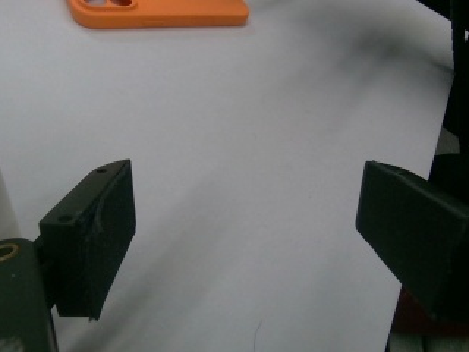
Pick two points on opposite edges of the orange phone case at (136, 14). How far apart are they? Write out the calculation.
Real span ≈ 14.7 cm
Endpoints: (72, 14), (248, 14)
Span in pixels = 248 - 72 = 176 px
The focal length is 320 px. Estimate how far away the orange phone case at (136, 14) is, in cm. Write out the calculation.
Depth = focal length * real span / span in pixels = 320 * 14.7 / 176 = 26.7 cm
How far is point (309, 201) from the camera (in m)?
0.19
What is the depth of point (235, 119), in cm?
21.7
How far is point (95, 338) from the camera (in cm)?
12.1
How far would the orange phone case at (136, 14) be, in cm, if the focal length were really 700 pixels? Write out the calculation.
Depth = focal length * real span / span in pixels = 700 * 14.7 / 176 = 58.5 cm
